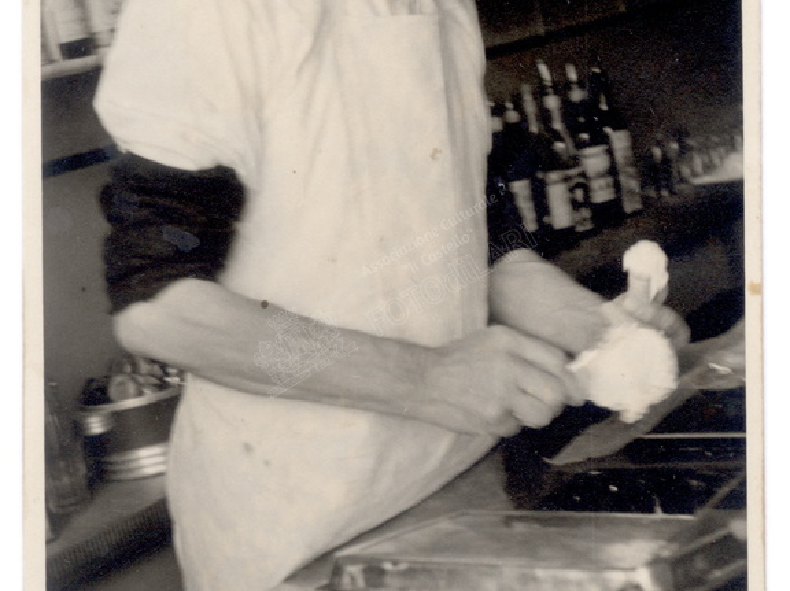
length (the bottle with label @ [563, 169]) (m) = 0.29
